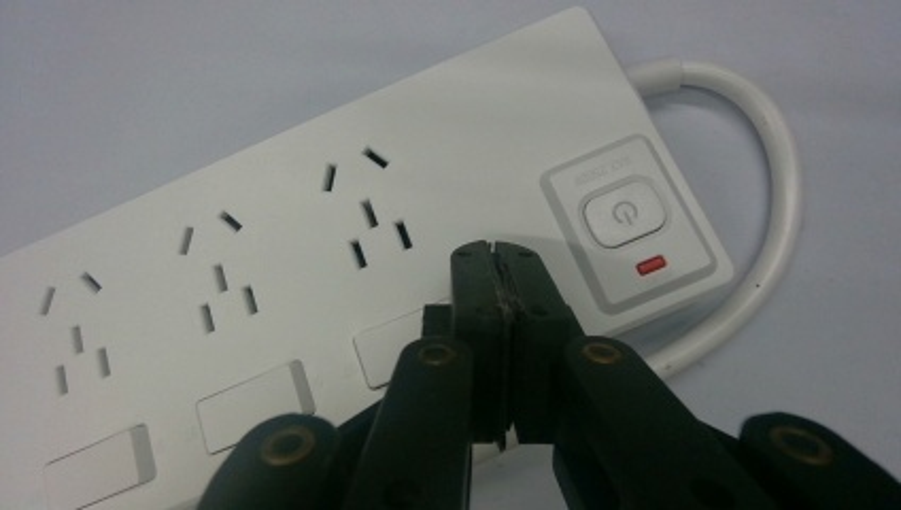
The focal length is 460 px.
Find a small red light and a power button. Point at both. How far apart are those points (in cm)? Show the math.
Small red light: pixel (655, 262), depth ≈ 10.7 cm
Power button: pixel (623, 213), depth ≈ 11.0 cm
Difference in the image plane ≈ 1.3 cm
Depth difference = 11.0 - 10.7 = 0.3 cm
Distance = √(difference in the image plane² + depth difference²) = √(1.3² + 0.3²) = 1.3 cm
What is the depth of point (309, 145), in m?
0.129
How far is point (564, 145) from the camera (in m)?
0.118
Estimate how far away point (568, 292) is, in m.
0.110
